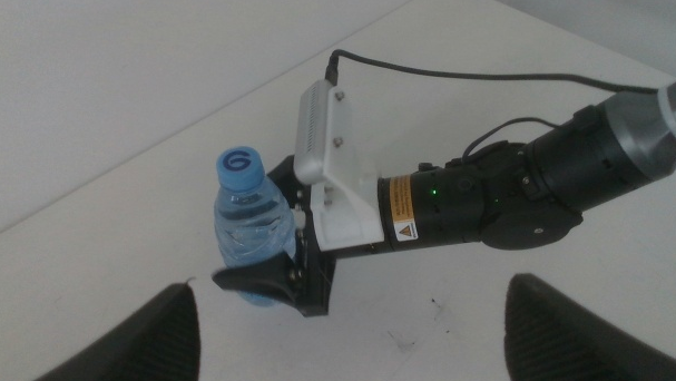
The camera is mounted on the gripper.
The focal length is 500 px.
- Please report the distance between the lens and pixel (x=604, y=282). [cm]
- It's 46.8 cm away.
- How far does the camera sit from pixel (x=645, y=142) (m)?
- Close to 0.278 m.
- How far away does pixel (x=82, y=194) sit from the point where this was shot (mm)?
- 569 mm, roughly.
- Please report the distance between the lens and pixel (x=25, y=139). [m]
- Roughly 0.499 m from the viewpoint.
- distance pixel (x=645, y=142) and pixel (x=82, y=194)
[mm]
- Around 541 mm.
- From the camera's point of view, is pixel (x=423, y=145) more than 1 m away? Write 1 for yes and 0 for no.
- 0
